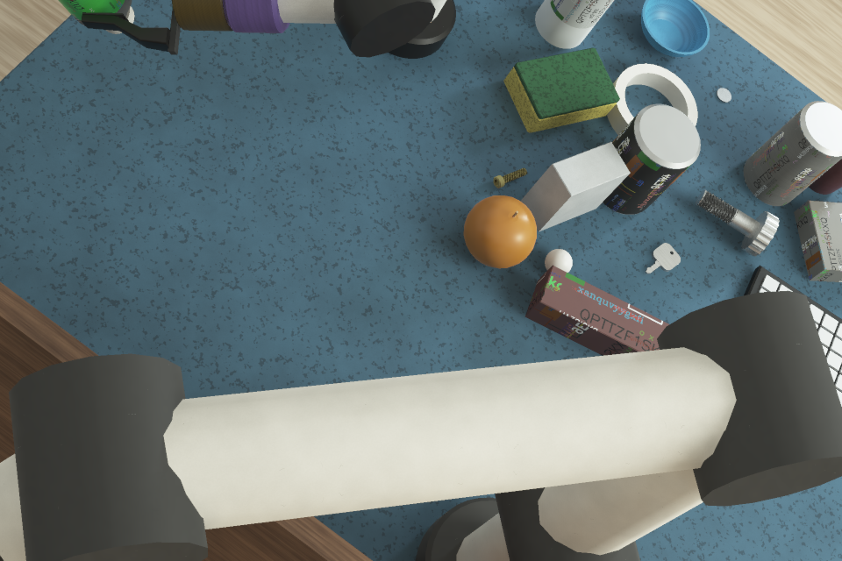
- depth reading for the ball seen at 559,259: 147 cm
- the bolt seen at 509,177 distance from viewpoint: 151 cm
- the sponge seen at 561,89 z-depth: 155 cm
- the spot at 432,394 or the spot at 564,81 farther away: The spot at 564,81
